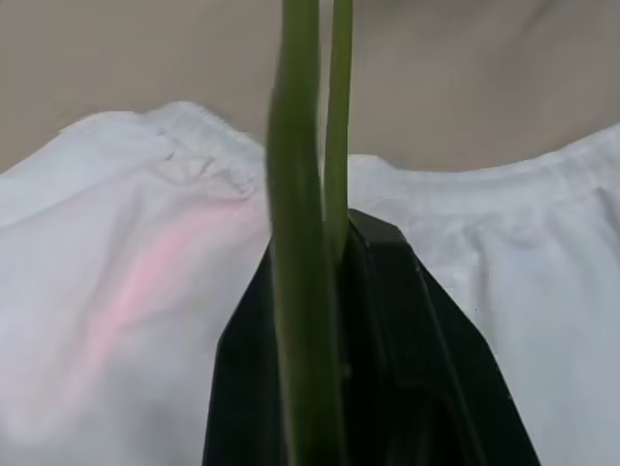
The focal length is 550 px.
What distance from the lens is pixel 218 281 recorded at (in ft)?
0.658

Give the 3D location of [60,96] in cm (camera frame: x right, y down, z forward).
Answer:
(-12.7, -6.9, 26.5)

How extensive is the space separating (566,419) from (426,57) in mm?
188

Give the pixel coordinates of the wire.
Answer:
(302, 143)

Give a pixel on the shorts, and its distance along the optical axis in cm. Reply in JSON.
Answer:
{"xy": [38, 324], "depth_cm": 19.0}

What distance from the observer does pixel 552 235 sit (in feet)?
0.753

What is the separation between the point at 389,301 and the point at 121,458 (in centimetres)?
13.9

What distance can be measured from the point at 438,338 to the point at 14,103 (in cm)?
26.5

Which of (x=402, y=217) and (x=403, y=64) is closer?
(x=402, y=217)

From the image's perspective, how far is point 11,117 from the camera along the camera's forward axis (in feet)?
0.841

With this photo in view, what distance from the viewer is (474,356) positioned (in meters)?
0.068

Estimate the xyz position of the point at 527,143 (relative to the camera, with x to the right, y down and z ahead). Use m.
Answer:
(0.106, -0.044, 0.272)

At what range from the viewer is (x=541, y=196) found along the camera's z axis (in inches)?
9.33

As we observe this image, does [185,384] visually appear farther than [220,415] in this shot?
Yes

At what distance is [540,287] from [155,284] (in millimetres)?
147

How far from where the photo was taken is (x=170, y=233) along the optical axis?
207mm

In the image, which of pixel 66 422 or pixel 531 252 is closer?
pixel 66 422

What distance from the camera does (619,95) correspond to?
0.292m

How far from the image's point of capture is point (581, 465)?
7.66 inches
